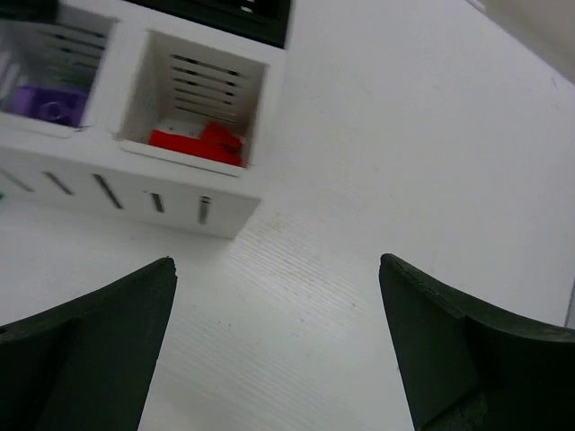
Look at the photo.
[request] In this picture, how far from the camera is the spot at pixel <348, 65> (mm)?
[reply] 407
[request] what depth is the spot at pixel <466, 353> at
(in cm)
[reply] 7.5
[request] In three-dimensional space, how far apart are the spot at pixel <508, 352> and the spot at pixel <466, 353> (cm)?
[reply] 1.6
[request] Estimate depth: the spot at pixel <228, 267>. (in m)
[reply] 0.317
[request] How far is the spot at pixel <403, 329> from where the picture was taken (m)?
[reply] 0.117
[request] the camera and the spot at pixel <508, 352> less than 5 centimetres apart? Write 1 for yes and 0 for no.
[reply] 0
